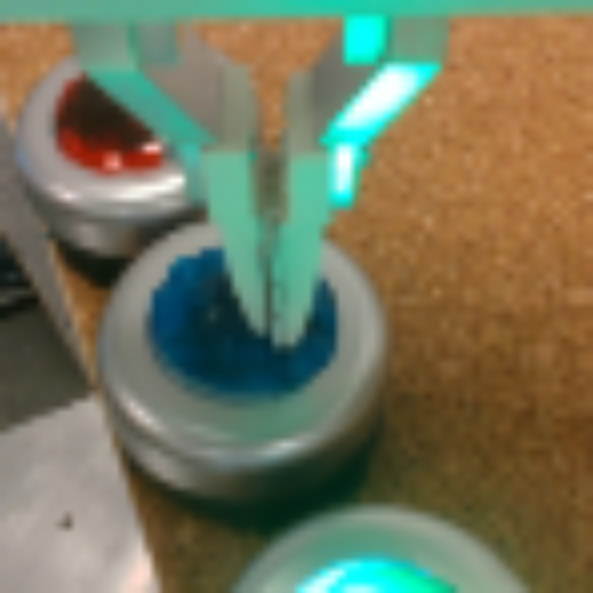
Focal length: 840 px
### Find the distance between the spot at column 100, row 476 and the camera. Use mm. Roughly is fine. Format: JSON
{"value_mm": 692}

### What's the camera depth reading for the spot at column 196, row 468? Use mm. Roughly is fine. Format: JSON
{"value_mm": 183}

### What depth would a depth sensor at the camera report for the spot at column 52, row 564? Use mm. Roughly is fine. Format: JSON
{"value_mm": 655}

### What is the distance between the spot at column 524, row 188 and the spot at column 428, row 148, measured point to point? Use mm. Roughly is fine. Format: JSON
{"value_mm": 33}

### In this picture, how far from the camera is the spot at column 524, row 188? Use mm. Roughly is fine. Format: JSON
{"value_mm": 256}

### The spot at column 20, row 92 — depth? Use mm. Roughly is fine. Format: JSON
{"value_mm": 294}

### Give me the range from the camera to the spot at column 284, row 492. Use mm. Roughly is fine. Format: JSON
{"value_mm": 189}

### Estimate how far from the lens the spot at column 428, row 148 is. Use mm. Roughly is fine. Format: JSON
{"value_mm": 267}

